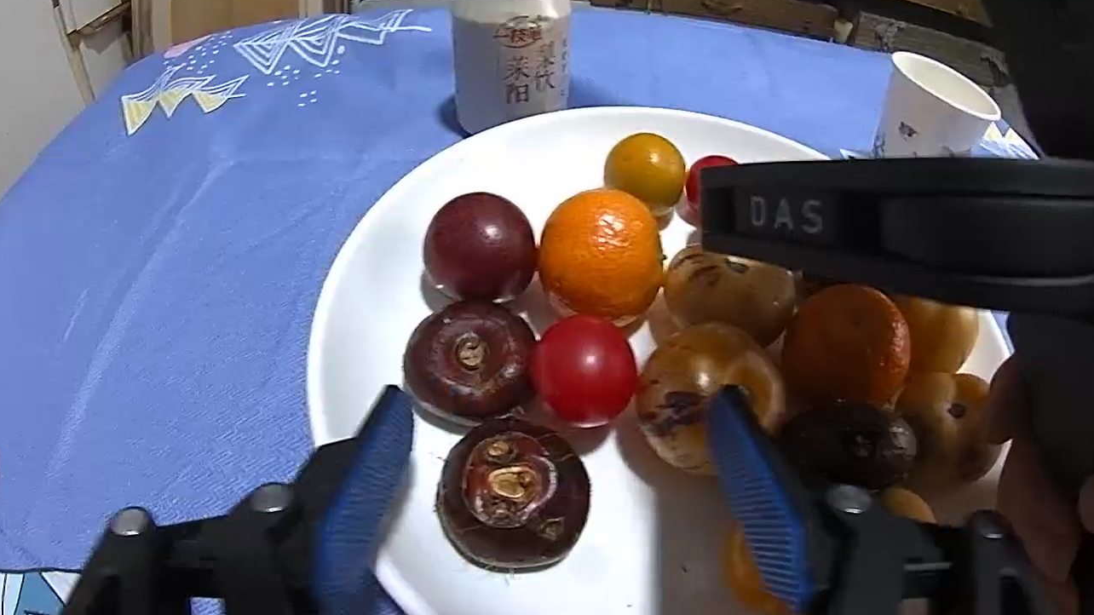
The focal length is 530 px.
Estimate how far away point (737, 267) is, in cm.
16.2
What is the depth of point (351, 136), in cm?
28.5
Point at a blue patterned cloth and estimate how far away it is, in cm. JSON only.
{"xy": [148, 284], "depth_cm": 19.4}
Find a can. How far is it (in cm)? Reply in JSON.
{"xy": [513, 14], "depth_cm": 23.5}
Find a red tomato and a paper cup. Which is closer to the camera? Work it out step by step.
Red tomato: pixel (584, 369), depth: about 13.5 cm
Paper cup: pixel (934, 111), depth: about 21.1 cm
Compare the depths: 13.5 < 21.1
Closer to the camera: red tomato
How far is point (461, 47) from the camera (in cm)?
25.4
